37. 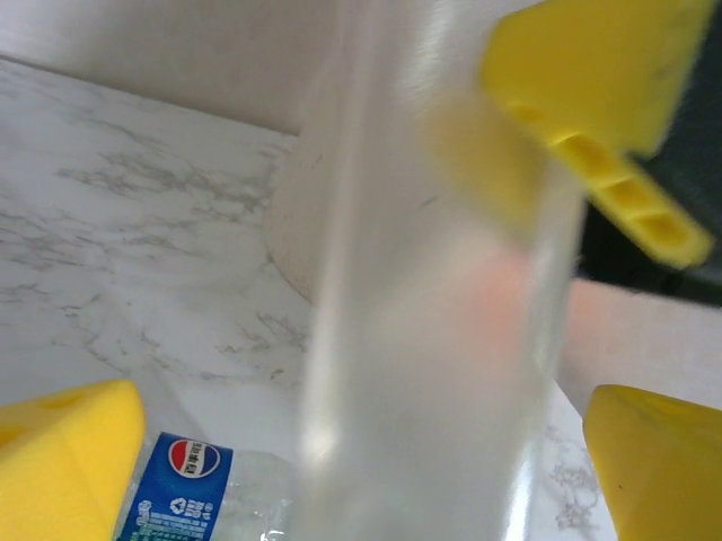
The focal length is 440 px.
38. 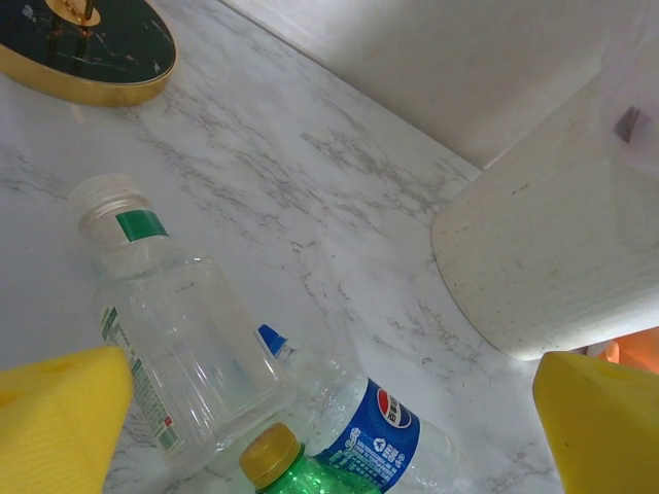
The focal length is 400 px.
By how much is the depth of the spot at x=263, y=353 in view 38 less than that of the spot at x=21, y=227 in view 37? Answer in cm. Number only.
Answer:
12.9
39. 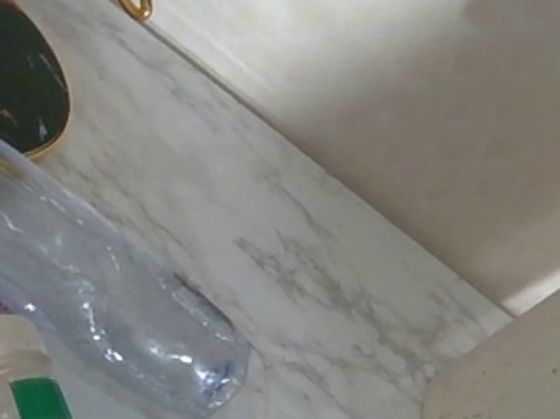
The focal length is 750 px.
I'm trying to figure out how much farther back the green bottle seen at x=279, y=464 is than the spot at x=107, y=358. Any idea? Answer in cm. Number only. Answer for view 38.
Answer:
11.0
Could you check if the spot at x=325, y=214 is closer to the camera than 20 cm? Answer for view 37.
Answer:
No
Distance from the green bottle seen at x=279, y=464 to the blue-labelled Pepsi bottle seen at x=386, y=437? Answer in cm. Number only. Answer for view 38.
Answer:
6.2
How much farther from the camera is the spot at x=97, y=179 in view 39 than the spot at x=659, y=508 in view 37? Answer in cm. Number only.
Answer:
36.2
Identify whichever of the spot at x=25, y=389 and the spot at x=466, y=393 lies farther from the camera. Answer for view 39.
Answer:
spot at x=466, y=393
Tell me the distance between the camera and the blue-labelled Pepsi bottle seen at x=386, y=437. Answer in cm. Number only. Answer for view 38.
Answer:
22.3
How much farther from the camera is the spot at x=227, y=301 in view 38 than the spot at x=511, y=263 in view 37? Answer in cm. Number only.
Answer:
11.0
